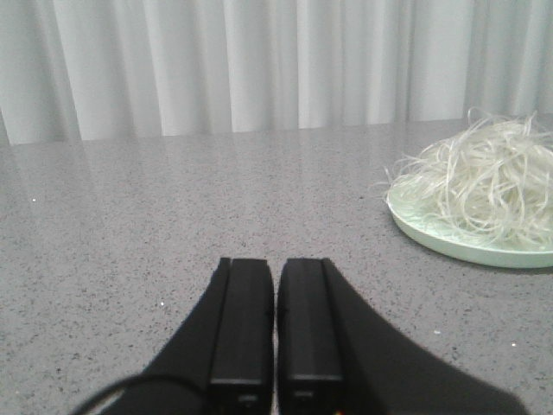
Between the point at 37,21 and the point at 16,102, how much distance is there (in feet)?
0.492

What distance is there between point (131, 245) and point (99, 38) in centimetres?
49.7

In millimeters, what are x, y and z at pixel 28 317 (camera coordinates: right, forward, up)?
(-182, 313, -95)

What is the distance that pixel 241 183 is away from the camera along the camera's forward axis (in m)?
0.544

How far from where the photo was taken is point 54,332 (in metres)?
0.296

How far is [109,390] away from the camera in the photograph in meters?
0.244

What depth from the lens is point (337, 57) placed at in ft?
2.526

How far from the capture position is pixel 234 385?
71mm

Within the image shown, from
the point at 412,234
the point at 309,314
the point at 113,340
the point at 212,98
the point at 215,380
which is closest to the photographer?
the point at 215,380

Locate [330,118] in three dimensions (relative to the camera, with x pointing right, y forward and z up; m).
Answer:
(0.101, 0.806, 0.134)

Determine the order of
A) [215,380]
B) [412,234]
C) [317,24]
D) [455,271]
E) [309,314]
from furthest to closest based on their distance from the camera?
[317,24] > [412,234] > [455,271] > [309,314] > [215,380]

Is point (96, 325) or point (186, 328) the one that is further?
point (96, 325)

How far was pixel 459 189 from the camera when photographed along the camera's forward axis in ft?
1.211

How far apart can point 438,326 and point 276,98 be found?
0.588 metres

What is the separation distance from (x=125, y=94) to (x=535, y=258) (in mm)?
709

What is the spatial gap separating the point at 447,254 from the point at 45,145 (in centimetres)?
73.8

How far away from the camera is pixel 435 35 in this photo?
75.2 centimetres

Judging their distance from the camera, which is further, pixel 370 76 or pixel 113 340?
pixel 370 76

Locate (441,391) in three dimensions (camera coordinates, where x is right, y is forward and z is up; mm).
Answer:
(24, 63, -30)

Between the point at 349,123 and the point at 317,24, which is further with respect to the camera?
the point at 349,123

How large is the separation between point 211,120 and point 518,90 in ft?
1.861

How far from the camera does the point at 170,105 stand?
78.4 cm

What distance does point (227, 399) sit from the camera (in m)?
0.072
